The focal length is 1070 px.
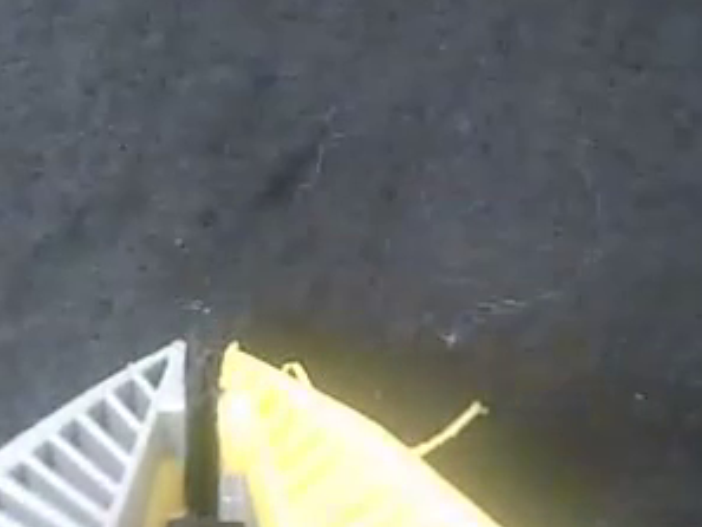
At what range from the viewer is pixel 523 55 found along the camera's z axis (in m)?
0.14

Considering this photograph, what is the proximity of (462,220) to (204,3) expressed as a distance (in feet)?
0.14

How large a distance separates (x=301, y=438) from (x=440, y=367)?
3.1cm

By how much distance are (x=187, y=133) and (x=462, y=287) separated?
40 mm

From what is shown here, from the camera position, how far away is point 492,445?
13.4cm

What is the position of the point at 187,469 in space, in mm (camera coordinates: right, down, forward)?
(-17, 22, 116)

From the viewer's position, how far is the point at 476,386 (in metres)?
0.13

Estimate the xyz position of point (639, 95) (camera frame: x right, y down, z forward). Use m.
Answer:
(0.036, -0.021, 0.135)

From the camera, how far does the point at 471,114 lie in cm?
13.5

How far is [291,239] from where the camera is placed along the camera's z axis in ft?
0.44

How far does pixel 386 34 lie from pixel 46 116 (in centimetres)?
4.5

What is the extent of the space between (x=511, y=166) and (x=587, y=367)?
2.6 centimetres

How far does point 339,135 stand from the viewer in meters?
0.14

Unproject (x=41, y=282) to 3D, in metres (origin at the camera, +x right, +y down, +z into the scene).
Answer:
(-0.039, 0.002, 0.135)

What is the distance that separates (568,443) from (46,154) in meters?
0.07

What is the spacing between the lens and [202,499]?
120 mm

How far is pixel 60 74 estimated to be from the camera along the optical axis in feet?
0.45

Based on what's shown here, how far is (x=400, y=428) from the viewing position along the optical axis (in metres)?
0.13
